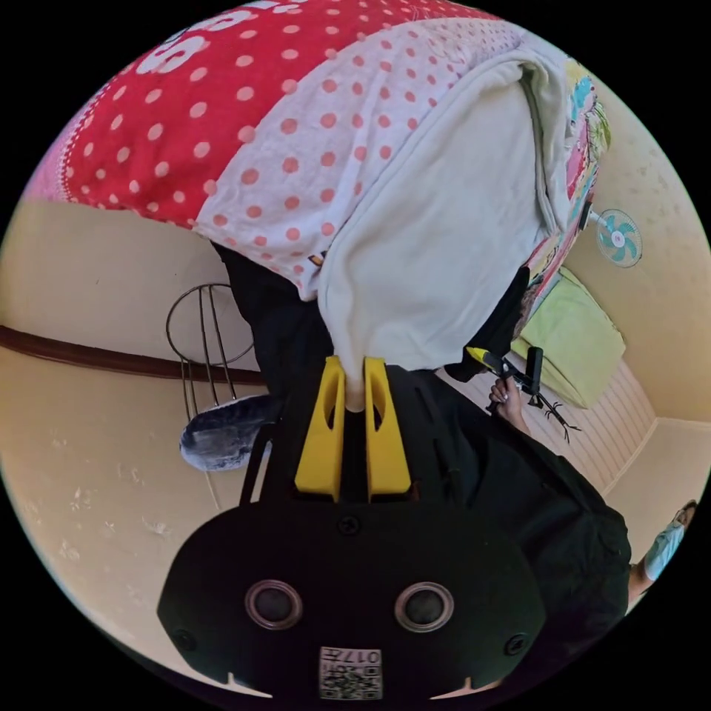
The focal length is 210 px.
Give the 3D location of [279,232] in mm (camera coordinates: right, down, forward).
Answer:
(-48, -77, 106)

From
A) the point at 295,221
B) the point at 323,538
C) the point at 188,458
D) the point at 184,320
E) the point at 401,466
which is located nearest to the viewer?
the point at 323,538

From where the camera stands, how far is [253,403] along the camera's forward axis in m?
0.392

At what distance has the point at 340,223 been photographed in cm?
11.2

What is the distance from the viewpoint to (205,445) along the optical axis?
37.5cm

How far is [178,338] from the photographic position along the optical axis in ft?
2.084

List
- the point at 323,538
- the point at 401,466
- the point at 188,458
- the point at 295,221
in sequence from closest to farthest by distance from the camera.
the point at 323,538
the point at 401,466
the point at 295,221
the point at 188,458

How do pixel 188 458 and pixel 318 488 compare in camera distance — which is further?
pixel 188 458

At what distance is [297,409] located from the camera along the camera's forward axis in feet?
0.279

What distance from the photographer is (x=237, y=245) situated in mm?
109

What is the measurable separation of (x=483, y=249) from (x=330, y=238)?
0.713ft

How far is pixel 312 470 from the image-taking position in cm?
6.6

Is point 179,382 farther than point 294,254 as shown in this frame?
Yes

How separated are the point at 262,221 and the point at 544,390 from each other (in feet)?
8.260

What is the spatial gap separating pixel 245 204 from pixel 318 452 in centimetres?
12.4

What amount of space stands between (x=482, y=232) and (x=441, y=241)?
86 millimetres

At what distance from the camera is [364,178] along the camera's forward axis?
96 millimetres

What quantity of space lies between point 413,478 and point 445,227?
0.195 meters

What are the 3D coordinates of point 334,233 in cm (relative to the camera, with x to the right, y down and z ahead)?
(-1.6, -8.0, 11.7)

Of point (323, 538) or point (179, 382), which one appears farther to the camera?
point (179, 382)

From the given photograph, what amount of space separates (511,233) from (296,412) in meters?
0.400

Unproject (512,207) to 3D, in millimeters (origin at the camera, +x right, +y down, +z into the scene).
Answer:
(223, -225, 206)

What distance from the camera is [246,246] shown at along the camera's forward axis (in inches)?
4.28
